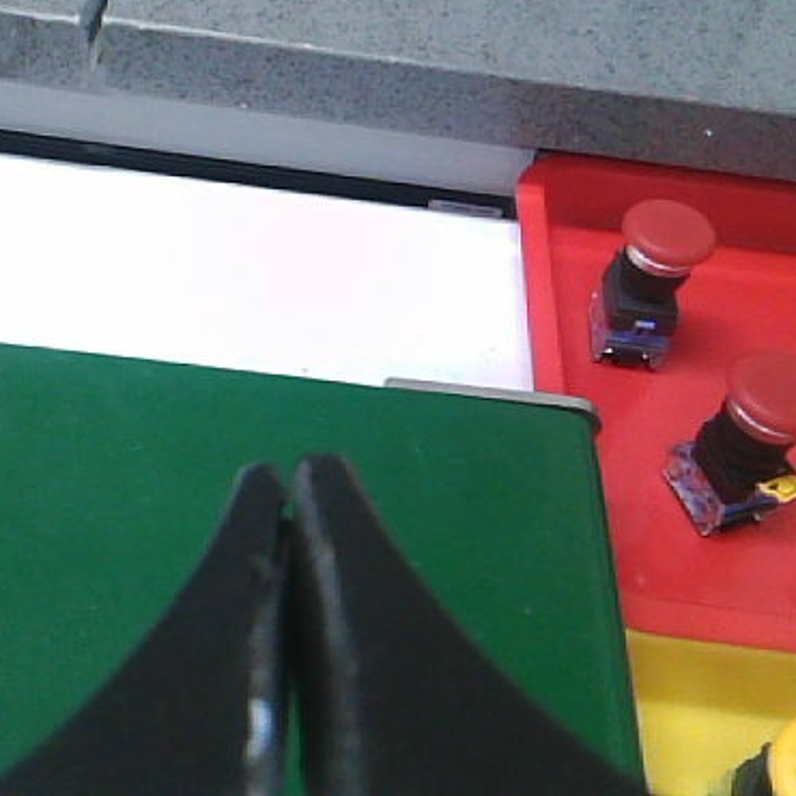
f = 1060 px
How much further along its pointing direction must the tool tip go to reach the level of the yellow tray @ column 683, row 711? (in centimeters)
20 cm.
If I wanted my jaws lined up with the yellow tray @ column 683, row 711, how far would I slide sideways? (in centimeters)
14 cm right.
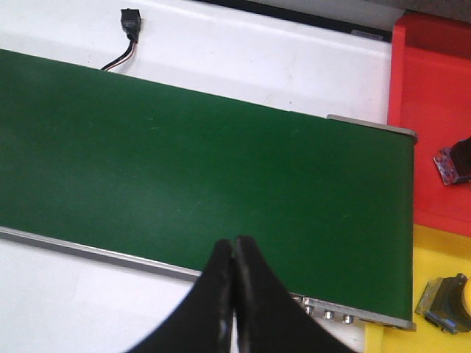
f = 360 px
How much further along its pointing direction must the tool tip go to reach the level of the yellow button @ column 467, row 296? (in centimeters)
11 cm.
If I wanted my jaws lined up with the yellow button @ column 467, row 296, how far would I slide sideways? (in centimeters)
16 cm right.
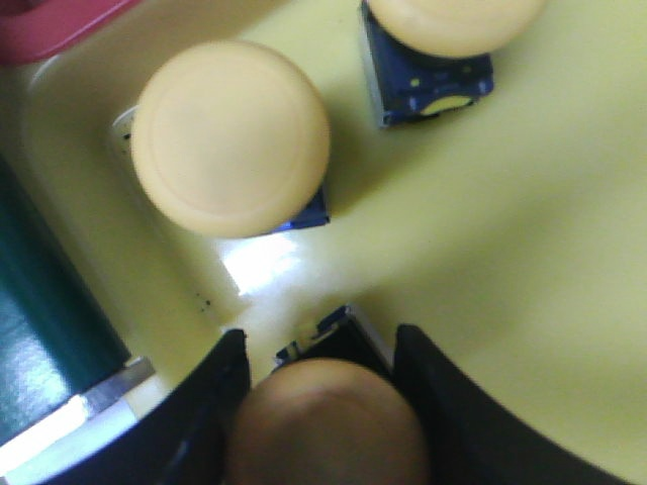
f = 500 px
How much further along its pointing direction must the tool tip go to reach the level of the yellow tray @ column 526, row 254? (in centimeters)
6 cm.
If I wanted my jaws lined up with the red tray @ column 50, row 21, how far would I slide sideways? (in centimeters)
8 cm left.
